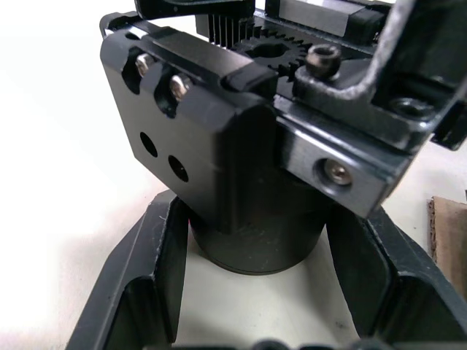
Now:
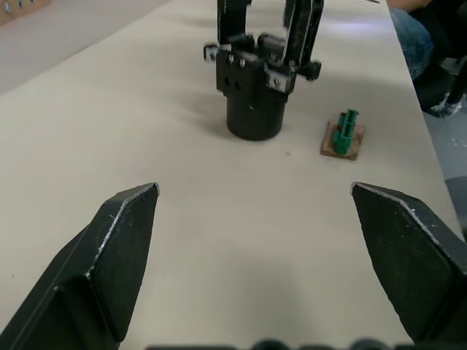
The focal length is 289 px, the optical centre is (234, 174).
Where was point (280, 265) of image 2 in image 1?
out of view
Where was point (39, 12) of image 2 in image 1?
out of view
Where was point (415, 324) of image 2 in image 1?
on the gripper
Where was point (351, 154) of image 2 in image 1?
out of view
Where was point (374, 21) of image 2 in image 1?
out of view
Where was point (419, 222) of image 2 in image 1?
on the gripper
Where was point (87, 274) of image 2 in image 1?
on the gripper
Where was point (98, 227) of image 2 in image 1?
on the gripper
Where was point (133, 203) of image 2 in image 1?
on the gripper
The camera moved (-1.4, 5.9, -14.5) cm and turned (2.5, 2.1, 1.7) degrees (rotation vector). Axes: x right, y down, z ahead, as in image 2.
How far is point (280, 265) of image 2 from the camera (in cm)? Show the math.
In image 1: out of view, so can't triangulate
Depth by eye ~ 14.5 cm
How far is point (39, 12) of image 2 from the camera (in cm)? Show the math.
In image 1: out of view, so can't triangulate
Depth by eye ~ 43.5 cm
